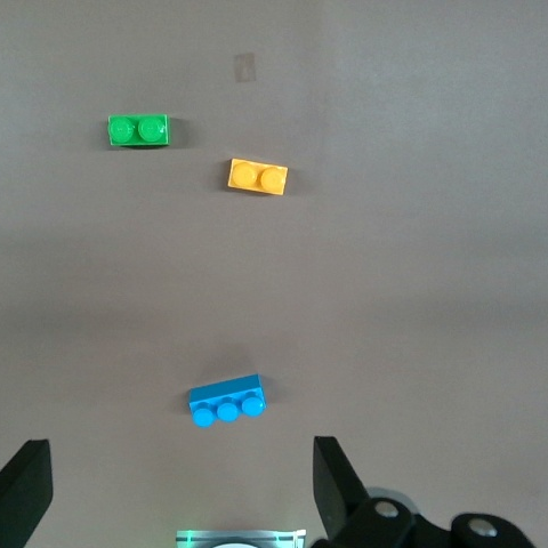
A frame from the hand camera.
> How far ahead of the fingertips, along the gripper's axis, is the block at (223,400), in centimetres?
It's 38.2 cm.
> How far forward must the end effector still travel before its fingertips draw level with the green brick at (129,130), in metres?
Roughly 0.316 m ahead of the tips.
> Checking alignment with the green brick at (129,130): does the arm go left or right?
The answer is left.
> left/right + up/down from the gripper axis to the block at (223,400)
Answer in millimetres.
Shift 23 mm to the right and 124 mm down.
